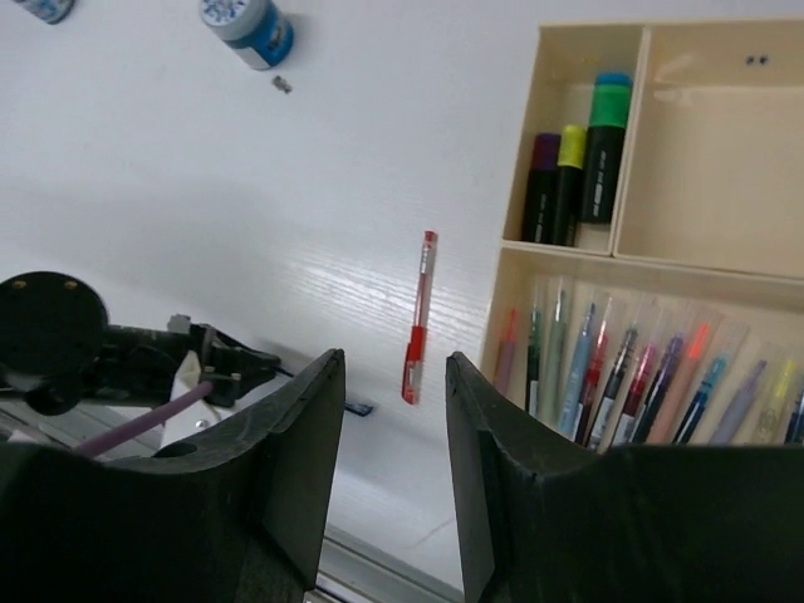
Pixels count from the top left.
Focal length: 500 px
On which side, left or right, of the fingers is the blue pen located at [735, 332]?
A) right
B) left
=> A)
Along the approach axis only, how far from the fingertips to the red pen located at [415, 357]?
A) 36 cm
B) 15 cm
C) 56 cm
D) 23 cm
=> B)
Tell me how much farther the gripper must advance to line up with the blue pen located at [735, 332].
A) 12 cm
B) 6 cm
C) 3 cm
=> A)
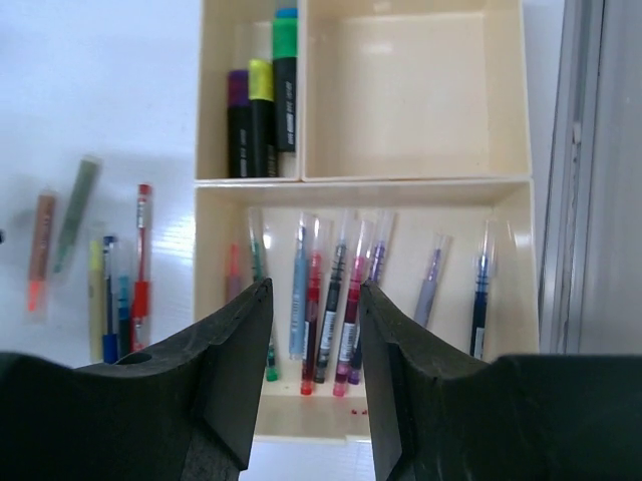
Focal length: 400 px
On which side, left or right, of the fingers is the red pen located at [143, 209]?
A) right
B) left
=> B)
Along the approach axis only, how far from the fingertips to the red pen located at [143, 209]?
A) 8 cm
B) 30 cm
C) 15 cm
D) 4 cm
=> C)
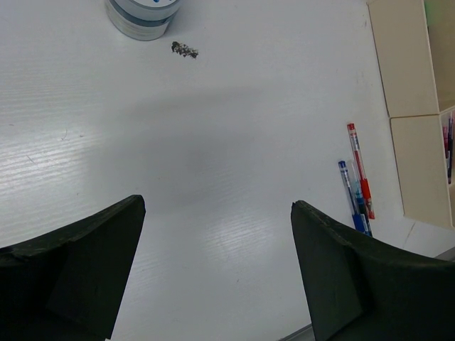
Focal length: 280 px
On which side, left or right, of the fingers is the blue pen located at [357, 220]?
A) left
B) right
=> B)
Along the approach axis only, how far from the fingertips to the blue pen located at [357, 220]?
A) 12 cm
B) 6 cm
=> A)
